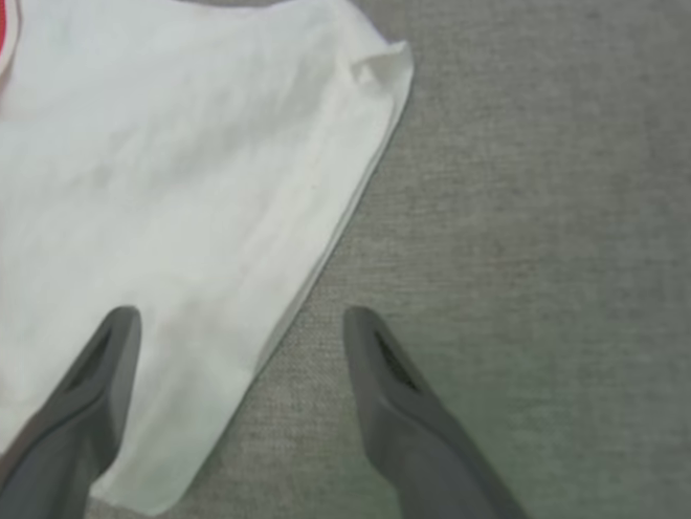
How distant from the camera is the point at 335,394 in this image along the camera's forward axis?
0.12 meters

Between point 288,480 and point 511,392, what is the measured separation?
0.177 ft

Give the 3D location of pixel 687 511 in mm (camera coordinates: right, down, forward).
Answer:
(71, 53, 117)

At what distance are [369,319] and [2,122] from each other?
111 millimetres

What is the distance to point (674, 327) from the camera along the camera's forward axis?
0.13 metres

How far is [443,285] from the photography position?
0.13m

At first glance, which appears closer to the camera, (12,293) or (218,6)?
(12,293)

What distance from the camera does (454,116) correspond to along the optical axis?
0.457ft

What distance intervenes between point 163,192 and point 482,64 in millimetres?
88

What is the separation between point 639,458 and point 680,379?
0.064ft

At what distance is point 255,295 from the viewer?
0.12 m

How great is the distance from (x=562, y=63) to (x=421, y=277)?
6.7cm

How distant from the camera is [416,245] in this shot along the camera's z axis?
130 millimetres

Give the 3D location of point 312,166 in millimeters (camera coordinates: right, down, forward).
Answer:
(-9, -23, 130)

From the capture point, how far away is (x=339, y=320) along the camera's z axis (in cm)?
12.4

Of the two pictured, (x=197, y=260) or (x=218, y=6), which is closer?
(x=197, y=260)

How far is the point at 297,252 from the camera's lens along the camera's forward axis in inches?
4.89

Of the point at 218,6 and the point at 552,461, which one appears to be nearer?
the point at 552,461

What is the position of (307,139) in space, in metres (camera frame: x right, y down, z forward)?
(-0.010, -0.030, 0.132)

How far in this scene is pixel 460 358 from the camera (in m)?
0.12

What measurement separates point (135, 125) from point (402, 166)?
0.07 m
